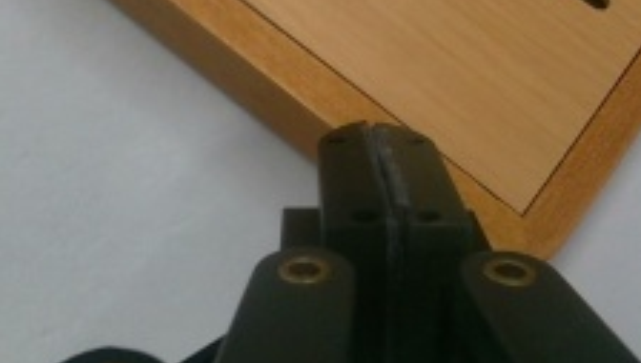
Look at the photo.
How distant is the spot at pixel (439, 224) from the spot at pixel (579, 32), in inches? About 3.0 in
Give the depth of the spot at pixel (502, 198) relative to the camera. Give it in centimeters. About 11.3 cm
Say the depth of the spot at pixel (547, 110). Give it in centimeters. About 12.3 cm
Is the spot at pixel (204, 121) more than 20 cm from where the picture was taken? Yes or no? No
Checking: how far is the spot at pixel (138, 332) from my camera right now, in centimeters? About 11.1 cm
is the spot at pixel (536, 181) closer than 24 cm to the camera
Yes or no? Yes
